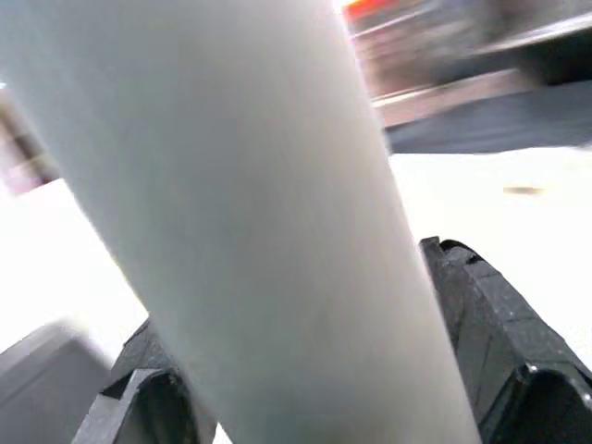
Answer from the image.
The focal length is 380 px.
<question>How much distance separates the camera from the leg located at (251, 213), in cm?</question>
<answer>around 4.9 centimeters</answer>
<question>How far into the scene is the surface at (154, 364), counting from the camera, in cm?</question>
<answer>around 6.2 centimeters</answer>
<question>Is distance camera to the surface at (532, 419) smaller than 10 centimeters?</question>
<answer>yes</answer>
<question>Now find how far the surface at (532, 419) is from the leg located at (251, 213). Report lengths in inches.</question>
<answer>around 2.1 inches</answer>
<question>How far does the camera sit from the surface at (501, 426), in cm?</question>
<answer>around 6.1 centimeters</answer>
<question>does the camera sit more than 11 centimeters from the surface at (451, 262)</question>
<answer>no</answer>
